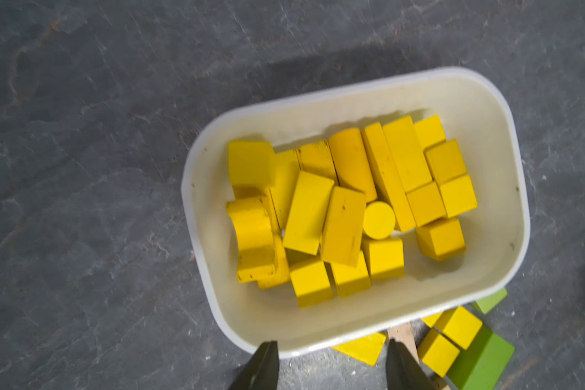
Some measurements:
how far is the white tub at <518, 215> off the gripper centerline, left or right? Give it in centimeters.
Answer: 14.9 right
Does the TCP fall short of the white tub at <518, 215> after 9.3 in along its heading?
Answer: No.
